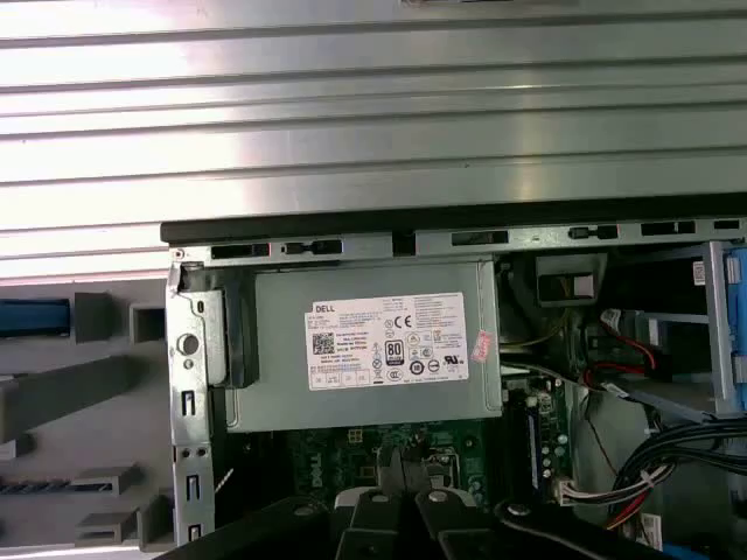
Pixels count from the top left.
(1) The length of the white printed sticker seen at (403, 338) is what? Answer in m. Reply in plain English.
Solution: Roughly 0.076 meters at its longest.
(2) What's the minimum gripper opening that fits around the white printed sticker seen at (403, 338)? Answer in m. Reply in plain English.
Solution: 0.042 meters wide.
